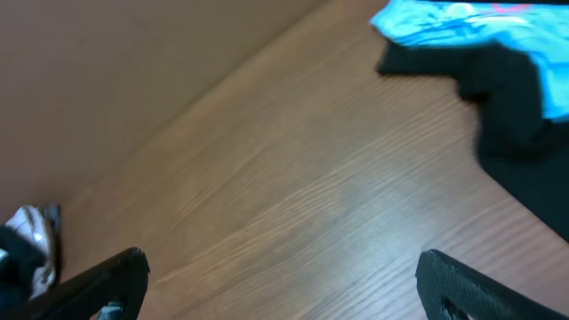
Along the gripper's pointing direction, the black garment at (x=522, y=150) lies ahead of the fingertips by 9.6 in.
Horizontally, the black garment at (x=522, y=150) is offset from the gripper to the right.
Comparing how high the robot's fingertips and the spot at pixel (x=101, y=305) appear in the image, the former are higher.
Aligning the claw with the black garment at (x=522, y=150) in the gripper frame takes 11.2 in right and 2.4 in down.
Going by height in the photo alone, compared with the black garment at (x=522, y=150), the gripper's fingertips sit lower.
